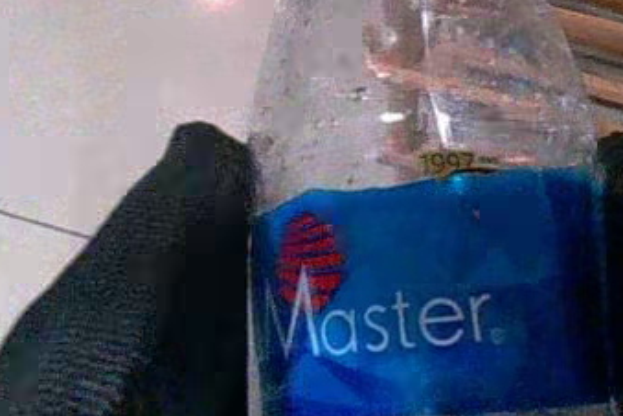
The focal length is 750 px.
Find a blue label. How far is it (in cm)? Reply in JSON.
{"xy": [429, 299], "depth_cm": 7.6}
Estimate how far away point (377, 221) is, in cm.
7.9
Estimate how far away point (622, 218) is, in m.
0.082
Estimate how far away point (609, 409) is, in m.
0.081
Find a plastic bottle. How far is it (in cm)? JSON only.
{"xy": [432, 409], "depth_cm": 7.5}
